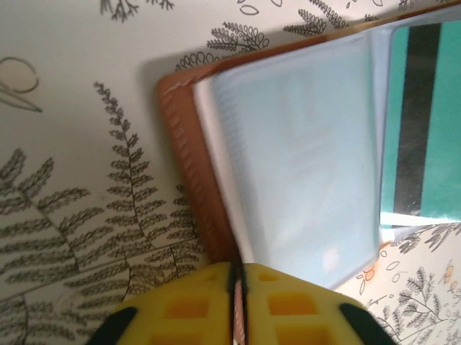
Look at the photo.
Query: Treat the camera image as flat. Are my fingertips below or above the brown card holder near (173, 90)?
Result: The fingertips appear below the brown card holder near (173, 90) in the camera image.
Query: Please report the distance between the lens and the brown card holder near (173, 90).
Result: From where the picture was taken, the brown card holder near (173, 90) is about 0.08 m away.
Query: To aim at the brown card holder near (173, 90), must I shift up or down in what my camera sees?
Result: The gripper, to aim squarely at the brown card holder near (173, 90), must move in the image up.
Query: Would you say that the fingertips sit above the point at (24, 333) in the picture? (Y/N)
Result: Y.
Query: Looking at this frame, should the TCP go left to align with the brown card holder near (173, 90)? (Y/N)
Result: Y.
